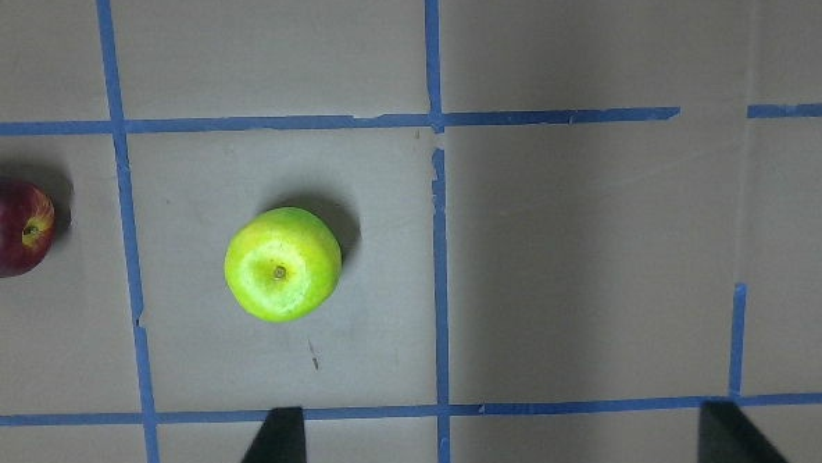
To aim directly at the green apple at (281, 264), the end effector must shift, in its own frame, down.
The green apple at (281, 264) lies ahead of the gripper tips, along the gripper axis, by 286 mm.
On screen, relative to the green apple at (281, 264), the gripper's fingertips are lower.
